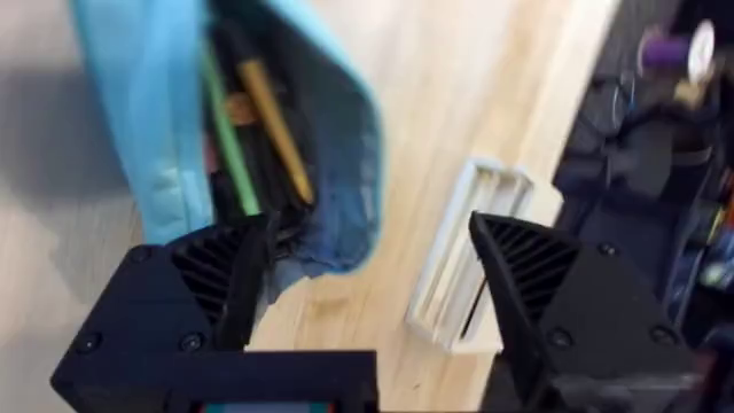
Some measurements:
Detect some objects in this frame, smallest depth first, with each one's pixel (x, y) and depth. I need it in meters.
- yellow pencil: [252, 73]; 0.229 m
- green pencil: [226, 133]; 0.237 m
- purple thread spool: [692, 57]; 2.149 m

